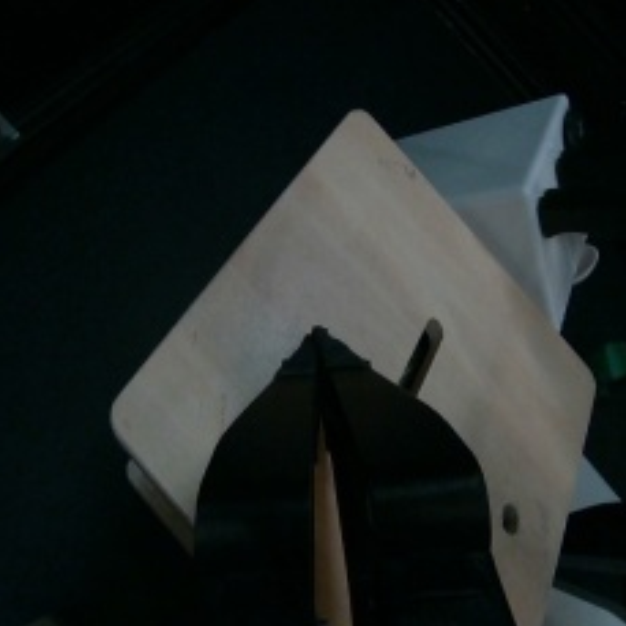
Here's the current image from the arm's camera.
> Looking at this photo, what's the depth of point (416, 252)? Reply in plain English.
About 6.5 inches.
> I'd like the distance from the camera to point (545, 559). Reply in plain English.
5.9 inches, roughly.
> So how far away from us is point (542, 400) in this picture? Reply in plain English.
About 6.6 inches.
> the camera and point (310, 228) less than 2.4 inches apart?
No.
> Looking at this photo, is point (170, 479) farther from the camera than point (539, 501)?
No.
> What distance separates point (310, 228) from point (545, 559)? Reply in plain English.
Roughly 4.7 inches.
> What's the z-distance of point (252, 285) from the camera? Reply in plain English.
5.5 inches.
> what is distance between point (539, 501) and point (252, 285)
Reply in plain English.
That's roughly 4.6 inches.
